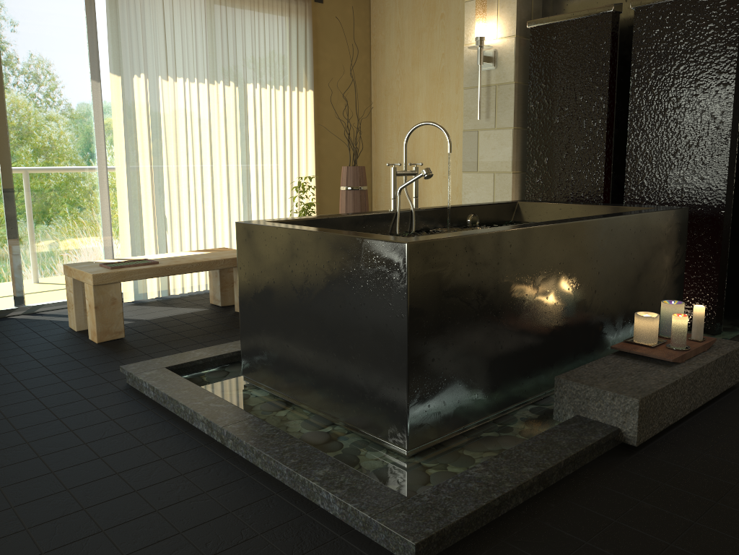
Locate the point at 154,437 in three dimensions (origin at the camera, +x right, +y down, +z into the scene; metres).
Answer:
(-0.80, 0.63, 2.38)

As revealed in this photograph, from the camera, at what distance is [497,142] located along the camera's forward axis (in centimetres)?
461

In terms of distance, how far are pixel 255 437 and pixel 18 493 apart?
74cm

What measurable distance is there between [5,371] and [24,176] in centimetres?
167

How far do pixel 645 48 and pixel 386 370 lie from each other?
2.78m

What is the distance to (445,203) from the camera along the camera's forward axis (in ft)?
18.0

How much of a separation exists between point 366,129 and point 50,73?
8.92 ft

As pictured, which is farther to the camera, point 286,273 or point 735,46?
point 735,46

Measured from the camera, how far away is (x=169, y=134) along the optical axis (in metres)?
4.71

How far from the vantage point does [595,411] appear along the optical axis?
7.53 ft

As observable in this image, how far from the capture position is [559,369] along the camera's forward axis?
2.73 m

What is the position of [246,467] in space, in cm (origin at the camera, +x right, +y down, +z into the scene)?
(-41, 67, 214)

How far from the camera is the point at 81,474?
2.10 m

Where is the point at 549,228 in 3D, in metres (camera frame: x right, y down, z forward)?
(0.72, -0.16, 2.55)

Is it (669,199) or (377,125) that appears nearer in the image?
(669,199)

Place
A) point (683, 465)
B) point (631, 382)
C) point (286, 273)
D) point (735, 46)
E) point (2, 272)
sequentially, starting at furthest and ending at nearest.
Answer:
point (2, 272) > point (735, 46) > point (286, 273) > point (631, 382) > point (683, 465)

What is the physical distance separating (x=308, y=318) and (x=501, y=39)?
2.93 metres

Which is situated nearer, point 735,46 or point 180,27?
point 735,46

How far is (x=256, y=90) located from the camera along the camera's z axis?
16.9 feet

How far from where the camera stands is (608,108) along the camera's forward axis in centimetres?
399

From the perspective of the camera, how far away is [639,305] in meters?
3.16

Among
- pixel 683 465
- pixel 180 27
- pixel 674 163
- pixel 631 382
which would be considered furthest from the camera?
pixel 180 27

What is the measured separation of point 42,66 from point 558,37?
3.43 meters
